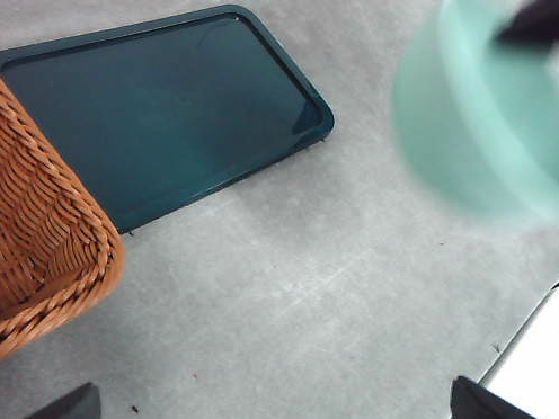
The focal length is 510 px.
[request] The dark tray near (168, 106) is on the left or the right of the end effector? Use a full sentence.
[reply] The dark tray near (168, 106) lies to the gripper's left.
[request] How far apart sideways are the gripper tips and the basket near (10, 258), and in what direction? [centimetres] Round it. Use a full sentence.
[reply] The lateral move that lines the hand up with the basket near (10, 258) is 16 centimetres to the left.
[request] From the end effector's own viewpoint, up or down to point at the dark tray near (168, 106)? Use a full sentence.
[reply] In my own camera frame, to point at the dark tray near (168, 106) I have to go up.
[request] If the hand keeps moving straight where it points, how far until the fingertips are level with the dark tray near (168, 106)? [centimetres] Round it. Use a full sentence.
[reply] Projected onto the approach axis, the distance from the fingertips to the dark tray near (168, 106) comes to 34 centimetres.
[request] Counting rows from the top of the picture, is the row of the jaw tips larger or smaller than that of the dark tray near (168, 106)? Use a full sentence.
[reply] The row number is larger for the jaw tips.
